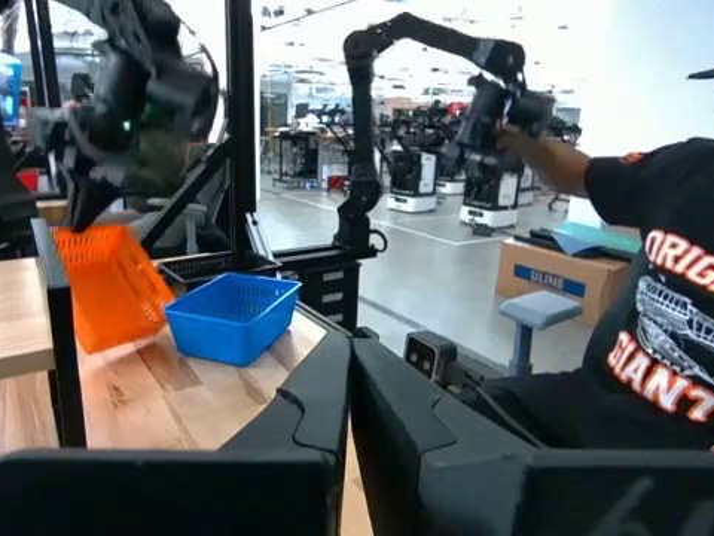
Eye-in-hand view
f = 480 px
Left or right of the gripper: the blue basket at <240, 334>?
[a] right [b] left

b

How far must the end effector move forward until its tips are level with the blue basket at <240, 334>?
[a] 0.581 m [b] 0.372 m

b

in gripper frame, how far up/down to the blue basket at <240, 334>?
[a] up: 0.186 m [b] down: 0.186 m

b

